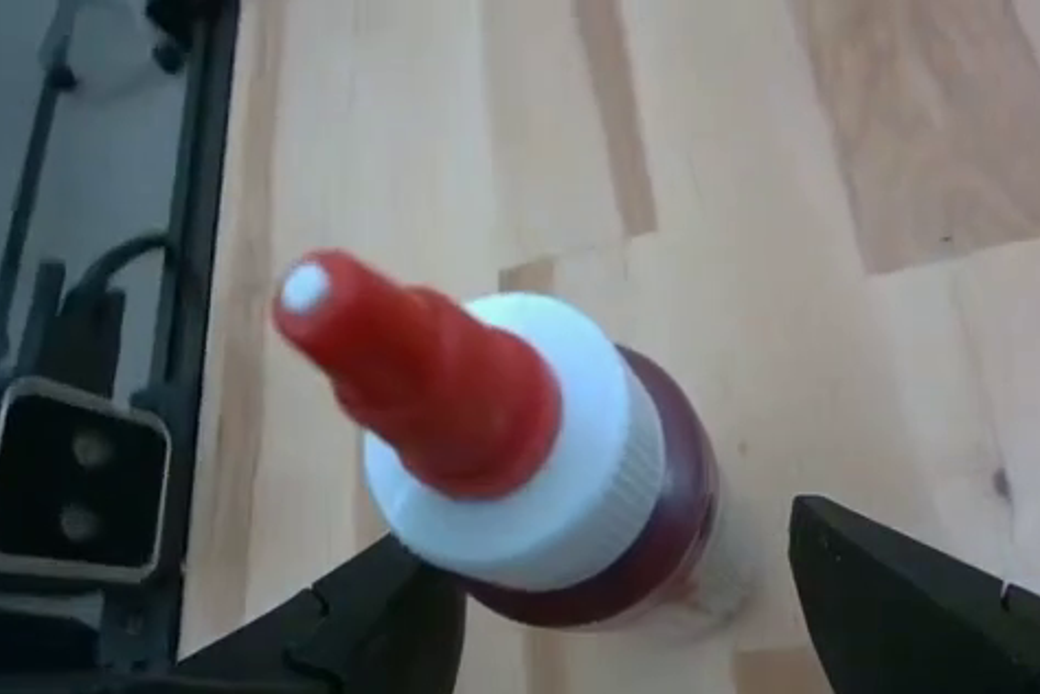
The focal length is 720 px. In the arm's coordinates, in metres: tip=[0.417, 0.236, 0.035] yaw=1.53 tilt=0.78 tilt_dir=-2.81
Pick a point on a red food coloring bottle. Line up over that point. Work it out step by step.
Red food coloring bottle: pixel (521, 471)
Going straight down, the gripper lands at: (634, 522)
Offset right in the picture ≈ 0.001 m
Offset up in the picture ≈ -0.004 m
Picture right, in the arm's axes = (cos(yaw), sin(yaw)) = (cos(1.53), sin(1.53)) = (0.041, 0.999)
Picture up, in the arm's axes = (-sin(yaw), cos(yaw)) = (-0.999, 0.041)
Move = offset right × picture right + offset up × picture up = 0.001 × (0.041, 0.999) + (-0.004) × (-0.999, 0.041) = (0.004, 0.001) m
Target = tip + move = (0.417, 0.236) + (0.004, 0.001) = (0.421, 0.237) m
Length of the move = √(0.004² + 0.001²) = 0.004 m
Lined up already (within 0.02 m)? 0.004 < 0.02, so yes
